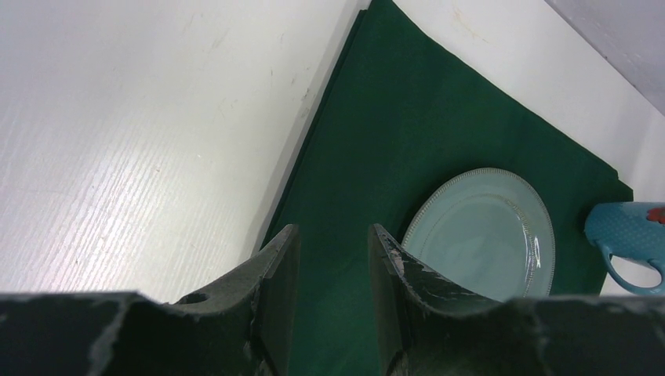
Suppose the photo fades out column by column, beginning on the left. Is the plate seen at [478, 235] gone before the middle of the picture?
[A] no [B] yes
Answer: A
If this image were projected onto a see-through screen, is the mug seen at [624, 226] on the right or left for viewers on the projector's side?
[A] right [B] left
Answer: A
